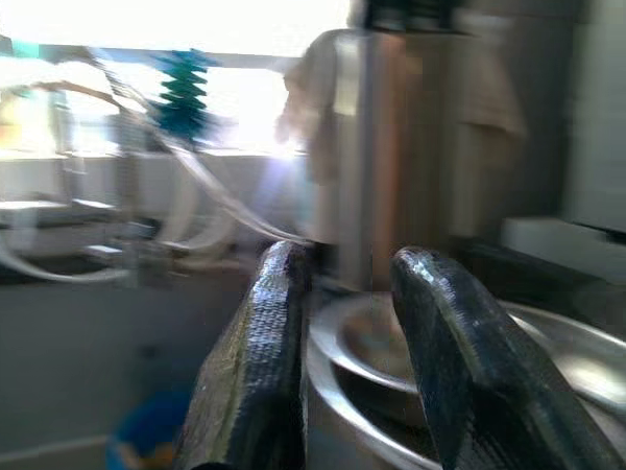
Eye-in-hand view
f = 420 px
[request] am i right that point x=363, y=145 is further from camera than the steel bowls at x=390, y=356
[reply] yes
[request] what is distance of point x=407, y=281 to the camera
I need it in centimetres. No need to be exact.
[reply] 9 cm
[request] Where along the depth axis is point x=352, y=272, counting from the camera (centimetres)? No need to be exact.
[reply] 38 cm
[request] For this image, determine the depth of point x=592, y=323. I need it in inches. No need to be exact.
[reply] 11 in
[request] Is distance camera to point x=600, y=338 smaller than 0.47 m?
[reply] yes
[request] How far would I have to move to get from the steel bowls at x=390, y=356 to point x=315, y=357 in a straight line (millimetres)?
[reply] 57 mm
